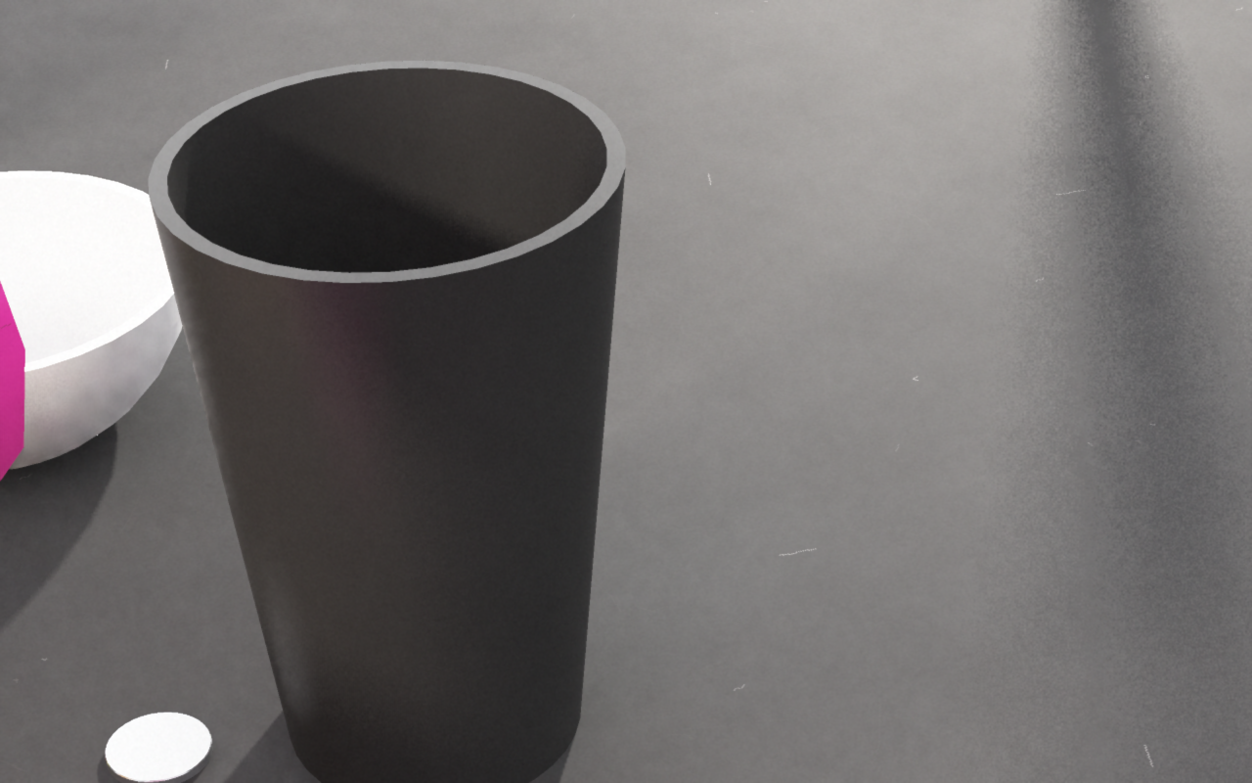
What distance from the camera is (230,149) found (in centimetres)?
44.0

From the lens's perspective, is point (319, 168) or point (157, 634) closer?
point (319, 168)

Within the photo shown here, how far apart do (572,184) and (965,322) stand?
0.174 metres

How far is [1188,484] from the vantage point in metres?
0.535

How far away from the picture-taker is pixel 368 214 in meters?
0.460

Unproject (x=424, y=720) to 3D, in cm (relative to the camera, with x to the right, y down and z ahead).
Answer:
(-3.4, 5.6, 44.4)

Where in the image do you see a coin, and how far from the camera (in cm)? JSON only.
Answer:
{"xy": [158, 749], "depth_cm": 47.1}

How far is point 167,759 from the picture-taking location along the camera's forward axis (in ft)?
1.537

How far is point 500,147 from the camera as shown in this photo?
451 millimetres

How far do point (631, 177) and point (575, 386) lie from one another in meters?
0.242

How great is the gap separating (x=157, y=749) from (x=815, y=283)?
0.208 metres

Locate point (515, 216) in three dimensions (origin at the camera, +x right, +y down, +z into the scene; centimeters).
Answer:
(-1.9, -3.0, 45.5)

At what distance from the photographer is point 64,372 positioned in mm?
519

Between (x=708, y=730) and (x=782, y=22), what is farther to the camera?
(x=782, y=22)

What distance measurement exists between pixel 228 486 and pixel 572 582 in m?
0.060

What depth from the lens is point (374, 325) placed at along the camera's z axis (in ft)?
1.287

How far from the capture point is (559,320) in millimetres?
407

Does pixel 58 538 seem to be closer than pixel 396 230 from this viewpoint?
No
